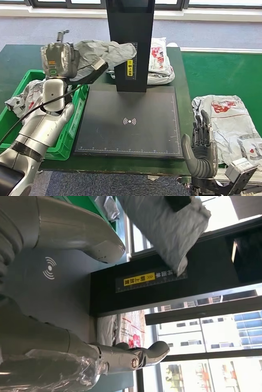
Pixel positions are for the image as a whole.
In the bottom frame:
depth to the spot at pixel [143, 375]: 2318mm
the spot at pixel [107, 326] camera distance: 552mm
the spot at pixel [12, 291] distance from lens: 317mm
